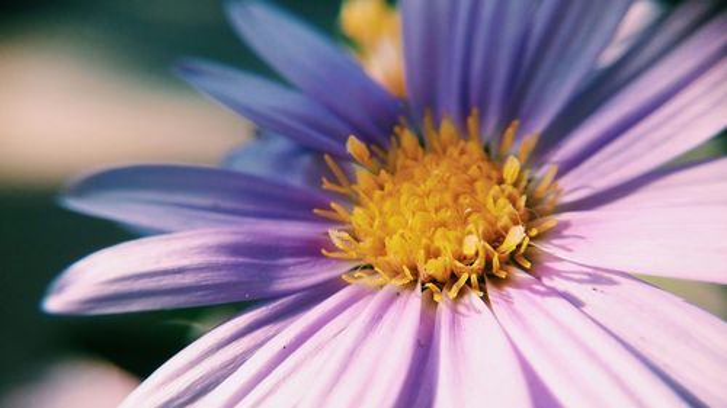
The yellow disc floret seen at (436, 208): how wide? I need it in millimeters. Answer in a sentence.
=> I'd put it at 13 millimeters.
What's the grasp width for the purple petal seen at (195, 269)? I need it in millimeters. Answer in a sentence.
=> That'd be about 4 millimeters.
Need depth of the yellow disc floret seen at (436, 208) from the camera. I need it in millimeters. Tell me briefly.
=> Around 82 millimeters.
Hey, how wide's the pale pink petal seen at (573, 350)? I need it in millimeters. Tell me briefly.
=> Looks like 4 millimeters.
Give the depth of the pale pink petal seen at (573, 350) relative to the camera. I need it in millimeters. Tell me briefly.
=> About 70 millimeters.
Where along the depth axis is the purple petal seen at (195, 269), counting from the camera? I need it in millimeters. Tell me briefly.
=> Roughly 76 millimeters.
